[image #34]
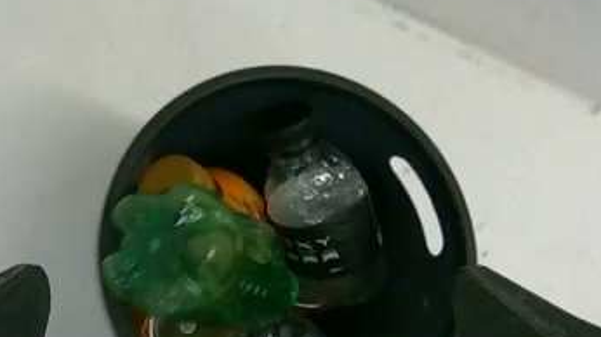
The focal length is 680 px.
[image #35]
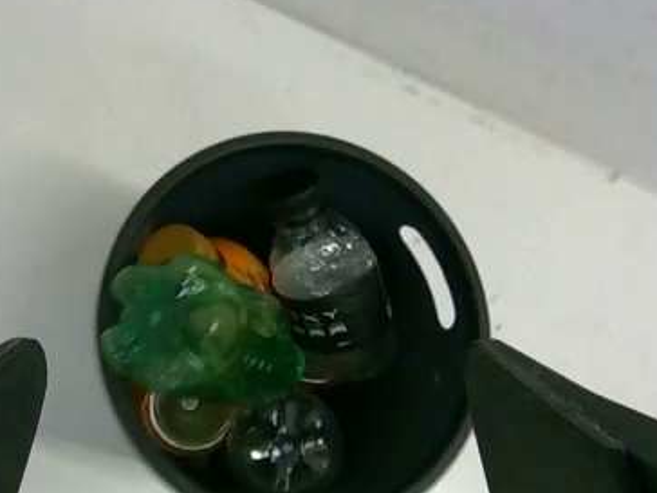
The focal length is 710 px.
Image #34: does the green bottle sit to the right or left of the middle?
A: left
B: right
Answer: A
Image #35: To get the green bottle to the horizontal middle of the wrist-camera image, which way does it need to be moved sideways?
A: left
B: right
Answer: B
